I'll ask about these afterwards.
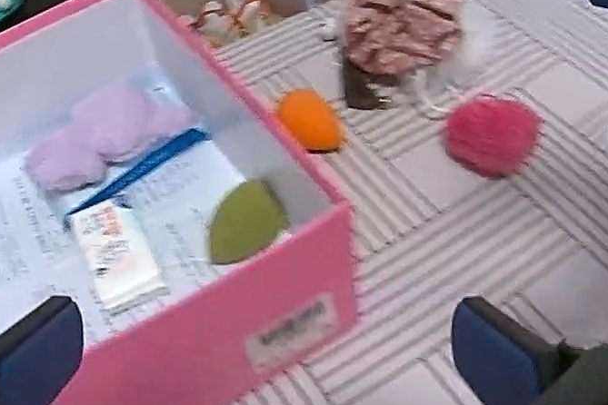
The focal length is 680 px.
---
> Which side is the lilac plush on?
left
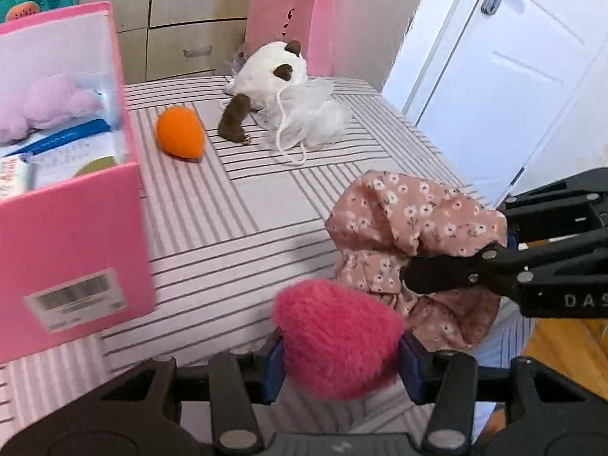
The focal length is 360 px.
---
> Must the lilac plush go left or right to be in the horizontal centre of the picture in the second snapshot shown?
right
